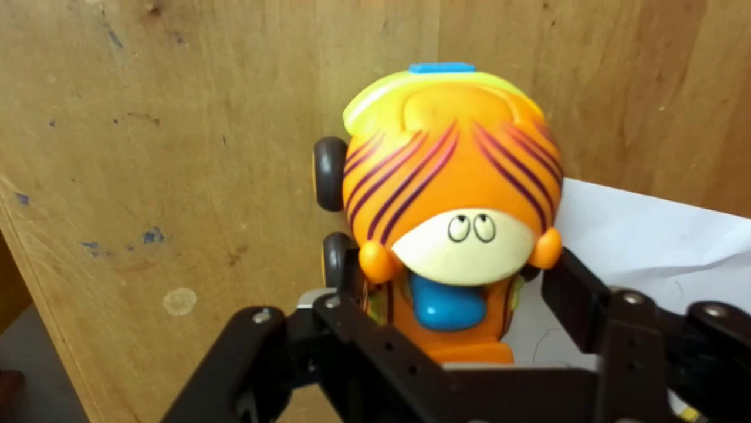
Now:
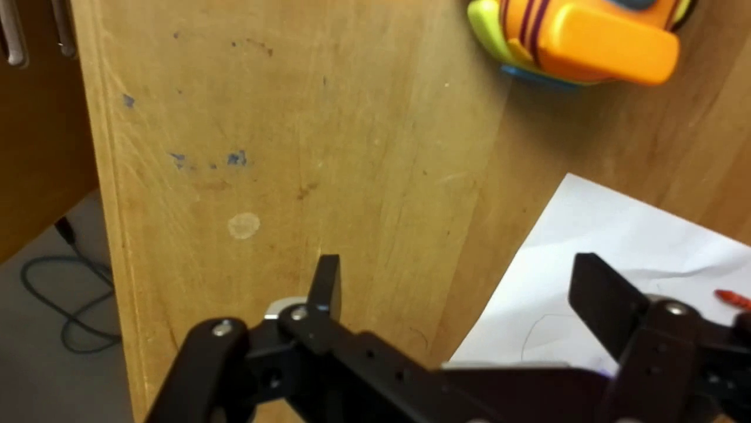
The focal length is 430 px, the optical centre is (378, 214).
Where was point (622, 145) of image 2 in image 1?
[584, 146]
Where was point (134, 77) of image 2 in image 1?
[22, 174]
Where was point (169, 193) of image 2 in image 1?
[92, 282]
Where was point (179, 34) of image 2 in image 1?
[55, 122]
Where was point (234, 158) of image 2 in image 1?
[150, 236]
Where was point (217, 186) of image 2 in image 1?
[140, 267]
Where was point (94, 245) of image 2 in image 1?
hidden
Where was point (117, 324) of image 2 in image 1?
hidden
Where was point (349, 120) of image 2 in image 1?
[263, 175]
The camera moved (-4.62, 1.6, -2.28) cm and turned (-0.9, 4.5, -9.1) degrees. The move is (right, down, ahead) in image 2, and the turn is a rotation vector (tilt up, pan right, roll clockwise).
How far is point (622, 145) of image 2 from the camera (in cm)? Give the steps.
Same point in image 1: (584, 146)
Lens distortion: small
Without the rotation = (584, 146) rotated by (0.9, -4.5, 9.1) degrees = (553, 171)
Shift in x = 553 - 622 = -69 px
Pixels from centre = 553 - 378 = 175 px
Depth = (focal length * move right - pixels from centre * move ahead) / shift = (430 * (-4.62) - 175 * (-2.28)) / (-69) = (-1986.6 - (-399)) / (-69) = -1587.6 / (-69) = 23.0 cm
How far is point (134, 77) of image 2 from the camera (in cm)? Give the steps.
Same point in image 1: (22, 174)
Lens distortion: small
Without the rotation = (22, 174) rotated by (0.9, -4.5, 9.1) degrees = (-27, 101)
Shift in x = -27 - 134 = -161 px
Pixels from centre = -27 - 378 = -405 px
Depth = (focal length * move right - pixels from centre * move ahead) / shift = (430 * (-4.62) - (-405) * (-2.28)) / (-161) = (-1986.6 - 923.4) / (-161) = -2910 / (-161) = 18.1 cm
